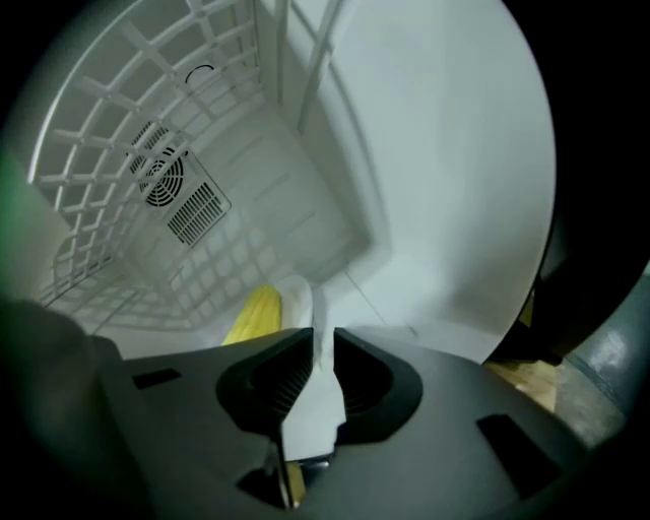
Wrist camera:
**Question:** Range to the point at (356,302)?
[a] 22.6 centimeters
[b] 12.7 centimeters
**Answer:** [b] 12.7 centimeters

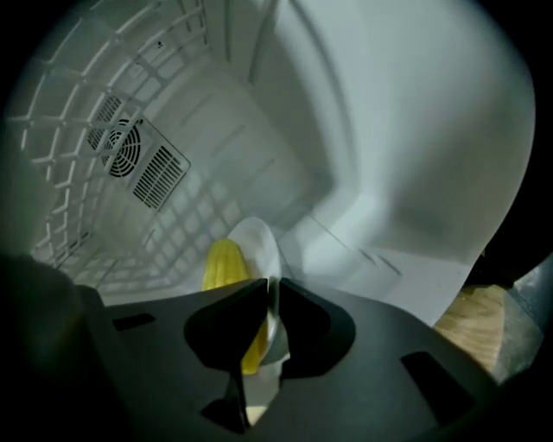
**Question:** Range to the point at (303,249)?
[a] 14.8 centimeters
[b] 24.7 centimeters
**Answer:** [a] 14.8 centimeters

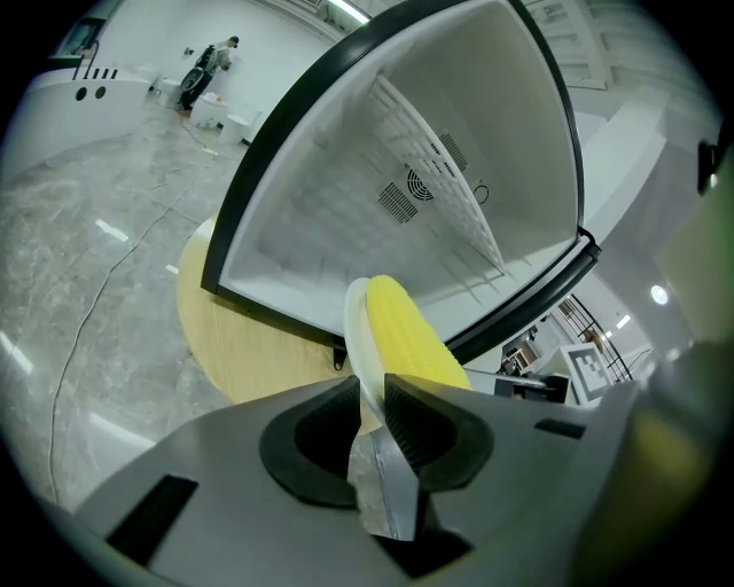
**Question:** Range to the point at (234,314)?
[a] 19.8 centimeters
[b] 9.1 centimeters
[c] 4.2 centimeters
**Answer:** [a] 19.8 centimeters

